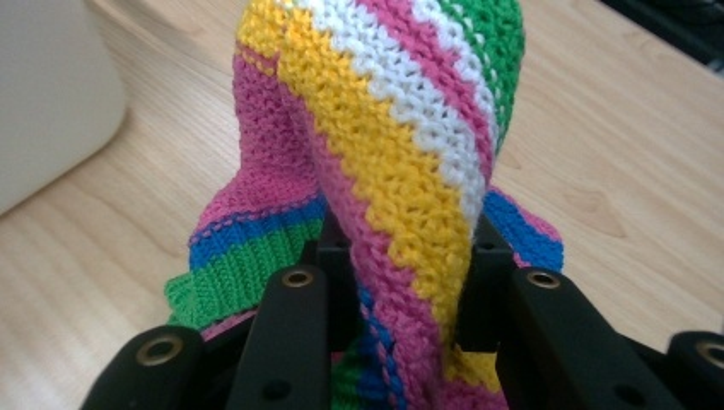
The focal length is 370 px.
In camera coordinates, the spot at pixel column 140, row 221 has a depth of 6.3 in.
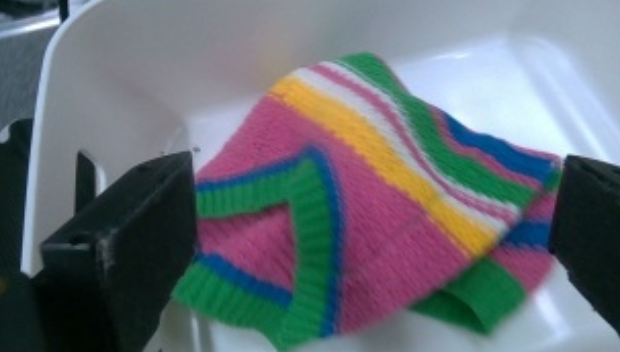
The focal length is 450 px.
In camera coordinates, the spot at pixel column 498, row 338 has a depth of 7.9 in.
